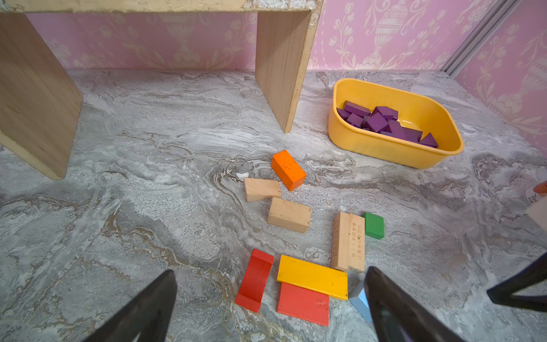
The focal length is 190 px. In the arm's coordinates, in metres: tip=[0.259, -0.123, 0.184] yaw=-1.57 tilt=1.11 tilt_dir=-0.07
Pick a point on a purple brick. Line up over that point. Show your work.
Purple brick: pixel (390, 114)
Where the gripper would land: (253, 301)
Gap right in the picture ≈ 0.271 m
Gap up in the picture ≈ 0.311 m
Picture right, in the arm's axes = (cos(yaw), sin(yaw)) = (cos(-1.57), sin(-1.57)) = (0.001, -1.000)
Picture up, in the arm's axes = (-sin(yaw), cos(yaw)) = (1.000, 0.001)
Move = gap right × picture right + gap up × picture up = 0.271 × (0.001, -1.000) + 0.311 × (1.000, 0.001) = (0.311, -0.271) m
Target = tip + move = (0.259, -0.123) + (0.311, -0.271) = (0.570, -0.394) m
Distance to move = √(0.311² + (-0.271)²) = 0.413 m
Lined up before the move (within 0.02 m)? 0.413 ≥ 0.02, so no
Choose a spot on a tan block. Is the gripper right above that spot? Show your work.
Tan block: pixel (289, 215)
Where the gripper would land: (253, 301)
Gap right in the picture ≈ 0.046 m
Gap up in the picture ≈ 0.097 m
Picture right, in the arm's axes = (cos(yaw), sin(yaw)) = (cos(-1.57), sin(-1.57)) = (0.001, -1.000)
Picture up, in the arm's axes = (-sin(yaw), cos(yaw)) = (1.000, 0.001)
Move = gap right × picture right + gap up × picture up = 0.046 × (0.001, -1.000) + 0.097 × (1.000, 0.001) = (0.097, -0.046) m
Target = tip + move = (0.259, -0.123) + (0.097, -0.046) = (0.356, -0.169) m
Distance to move = √(0.097² + (-0.046)²) = 0.107 m
Lined up (within 0.02 m)? 0.107 ≥ 0.02, so no
